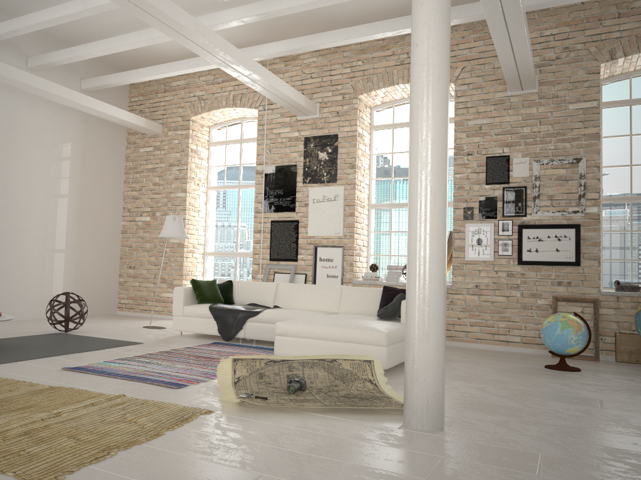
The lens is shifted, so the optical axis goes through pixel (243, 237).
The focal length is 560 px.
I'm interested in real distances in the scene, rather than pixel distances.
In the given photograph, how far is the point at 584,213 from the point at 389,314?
9.96ft

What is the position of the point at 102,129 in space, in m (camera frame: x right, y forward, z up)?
(-2.66, 10.57, 2.04)

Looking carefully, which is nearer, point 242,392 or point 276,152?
point 242,392

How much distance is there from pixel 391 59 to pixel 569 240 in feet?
11.8

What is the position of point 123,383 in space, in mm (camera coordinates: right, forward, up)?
(-937, 4361, -1145)

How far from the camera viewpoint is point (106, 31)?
9186mm

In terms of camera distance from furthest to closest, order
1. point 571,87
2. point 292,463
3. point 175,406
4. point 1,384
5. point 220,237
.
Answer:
point 220,237, point 571,87, point 1,384, point 175,406, point 292,463

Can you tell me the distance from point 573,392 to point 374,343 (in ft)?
5.47

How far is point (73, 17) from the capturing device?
719 centimetres

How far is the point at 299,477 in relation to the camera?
248 cm

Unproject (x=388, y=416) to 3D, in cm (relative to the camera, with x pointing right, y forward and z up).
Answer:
(94, 364, -117)

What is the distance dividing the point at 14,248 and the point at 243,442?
702cm

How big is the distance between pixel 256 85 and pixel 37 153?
157 inches

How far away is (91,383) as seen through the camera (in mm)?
4315

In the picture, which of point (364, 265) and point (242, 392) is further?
point (364, 265)

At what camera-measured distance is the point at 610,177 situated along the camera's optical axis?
7541 mm

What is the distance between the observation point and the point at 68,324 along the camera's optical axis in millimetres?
7366

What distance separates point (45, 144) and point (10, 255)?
198cm

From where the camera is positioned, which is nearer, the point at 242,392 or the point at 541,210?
the point at 242,392

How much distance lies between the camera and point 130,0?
17.7ft

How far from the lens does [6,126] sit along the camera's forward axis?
8.76 meters

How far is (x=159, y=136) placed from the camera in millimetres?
10687

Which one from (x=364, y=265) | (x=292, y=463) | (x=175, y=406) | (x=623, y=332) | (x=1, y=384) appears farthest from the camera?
(x=364, y=265)
